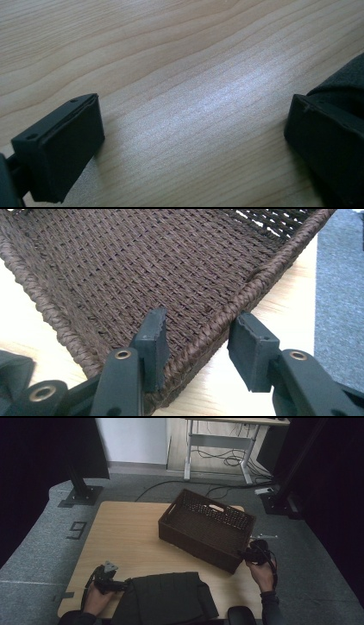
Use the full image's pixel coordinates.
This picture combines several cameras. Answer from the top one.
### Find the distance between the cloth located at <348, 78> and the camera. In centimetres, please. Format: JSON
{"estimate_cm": 8.0}

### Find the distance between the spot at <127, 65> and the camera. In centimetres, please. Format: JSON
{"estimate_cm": 11.3}

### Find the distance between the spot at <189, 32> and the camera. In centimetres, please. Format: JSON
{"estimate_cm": 12.3}

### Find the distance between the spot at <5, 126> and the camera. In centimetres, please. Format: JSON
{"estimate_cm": 9.7}

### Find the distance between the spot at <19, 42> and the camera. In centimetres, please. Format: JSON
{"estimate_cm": 11.8}

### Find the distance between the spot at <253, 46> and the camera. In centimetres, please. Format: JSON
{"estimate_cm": 11.9}

